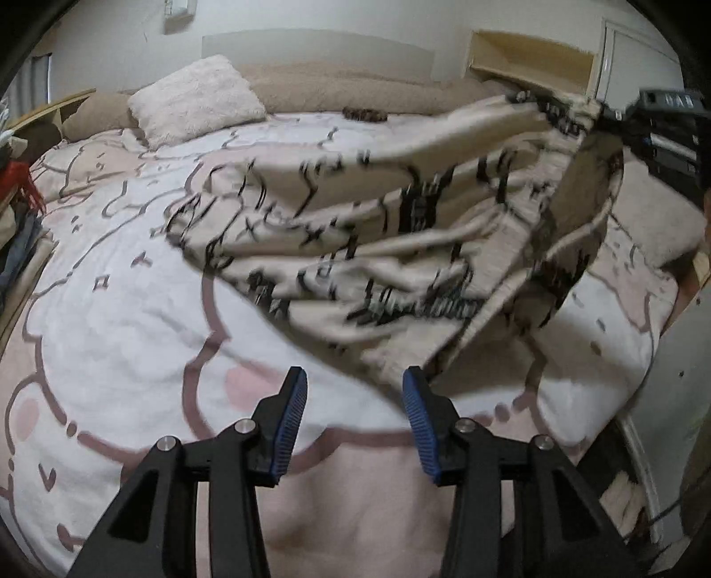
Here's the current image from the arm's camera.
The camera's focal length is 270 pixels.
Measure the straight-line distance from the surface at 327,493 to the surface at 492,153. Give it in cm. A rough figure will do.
About 22 cm apart.

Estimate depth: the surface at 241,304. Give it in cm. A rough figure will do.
The camera is 20 cm from the surface at 241,304.

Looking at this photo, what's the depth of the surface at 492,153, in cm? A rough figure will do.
About 14 cm.

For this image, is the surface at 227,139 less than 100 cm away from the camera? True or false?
true

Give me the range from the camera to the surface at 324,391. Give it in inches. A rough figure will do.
The depth is 6 in.

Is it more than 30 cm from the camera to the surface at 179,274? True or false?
false

